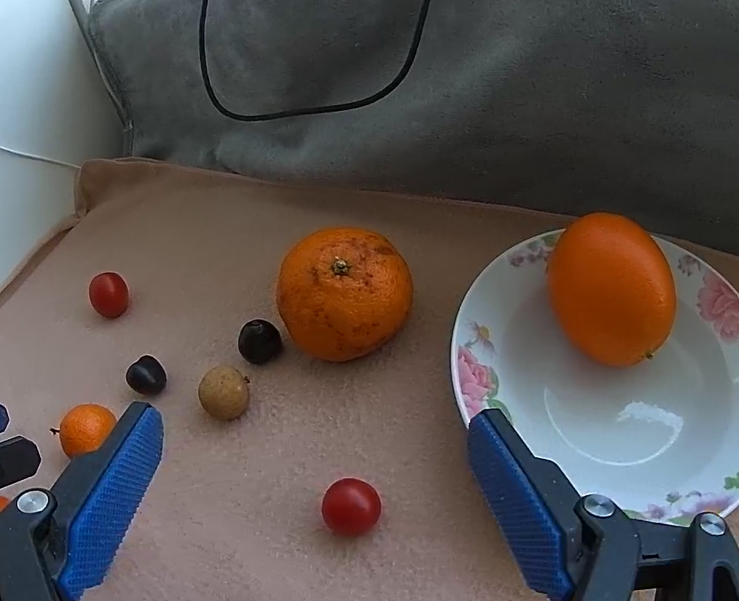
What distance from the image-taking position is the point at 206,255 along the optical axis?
0.32m

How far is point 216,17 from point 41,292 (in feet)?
0.91

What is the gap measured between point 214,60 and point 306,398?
250 millimetres

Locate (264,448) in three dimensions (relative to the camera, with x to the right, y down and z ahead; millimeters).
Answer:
(-51, 74, 210)

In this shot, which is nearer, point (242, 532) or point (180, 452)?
point (242, 532)

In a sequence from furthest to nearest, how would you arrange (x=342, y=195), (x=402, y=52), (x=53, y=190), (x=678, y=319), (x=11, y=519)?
(x=53, y=190) > (x=342, y=195) > (x=402, y=52) > (x=678, y=319) > (x=11, y=519)

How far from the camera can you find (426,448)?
7.90 inches

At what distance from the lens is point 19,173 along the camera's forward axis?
316 millimetres

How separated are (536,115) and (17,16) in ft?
1.44

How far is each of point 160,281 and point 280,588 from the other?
233mm

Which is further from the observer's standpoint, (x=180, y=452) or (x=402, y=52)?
(x=402, y=52)

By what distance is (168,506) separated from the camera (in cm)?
19.0

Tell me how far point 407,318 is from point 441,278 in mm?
34

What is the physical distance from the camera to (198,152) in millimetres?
382

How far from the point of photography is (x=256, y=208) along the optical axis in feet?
1.13

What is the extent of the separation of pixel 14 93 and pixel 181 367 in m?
0.31

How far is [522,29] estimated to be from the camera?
0.19 metres

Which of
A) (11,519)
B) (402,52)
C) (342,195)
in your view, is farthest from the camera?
(342,195)

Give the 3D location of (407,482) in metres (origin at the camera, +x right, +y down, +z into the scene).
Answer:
(0.018, 0.081, 0.190)

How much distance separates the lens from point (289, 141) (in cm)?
31.7

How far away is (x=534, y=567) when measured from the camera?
7.0cm

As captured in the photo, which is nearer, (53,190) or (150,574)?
(150,574)

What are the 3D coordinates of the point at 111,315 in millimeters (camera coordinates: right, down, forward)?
(-184, 12, 283)
